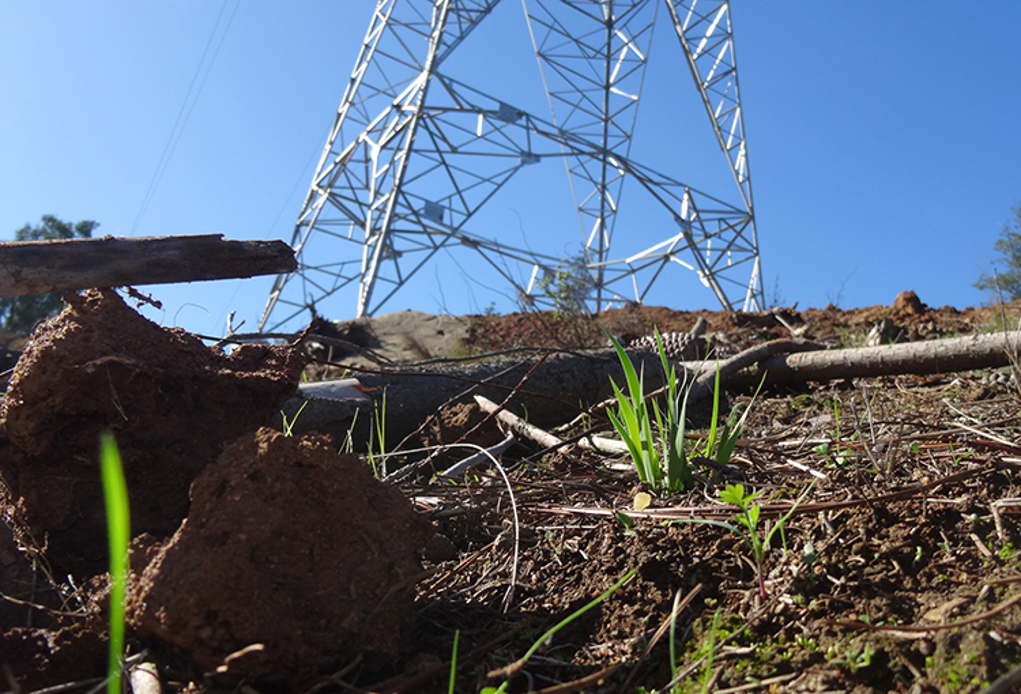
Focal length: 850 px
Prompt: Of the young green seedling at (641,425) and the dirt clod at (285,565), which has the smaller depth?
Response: dirt clod

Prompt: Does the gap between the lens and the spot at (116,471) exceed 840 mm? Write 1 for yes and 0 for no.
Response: 0

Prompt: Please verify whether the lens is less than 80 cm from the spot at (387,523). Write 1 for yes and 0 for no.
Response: 1

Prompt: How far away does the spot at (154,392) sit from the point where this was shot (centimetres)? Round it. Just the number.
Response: 44

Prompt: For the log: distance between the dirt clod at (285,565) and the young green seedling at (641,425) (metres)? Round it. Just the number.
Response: 0.23

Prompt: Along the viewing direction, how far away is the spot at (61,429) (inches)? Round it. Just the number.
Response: 17

